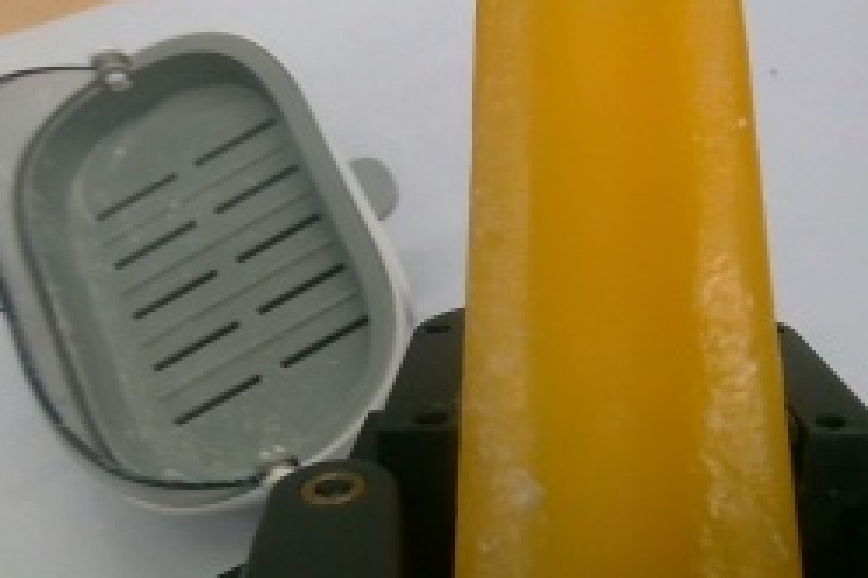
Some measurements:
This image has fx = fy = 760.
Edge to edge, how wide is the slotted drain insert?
8.6 cm.

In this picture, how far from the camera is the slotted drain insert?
19.9 cm.

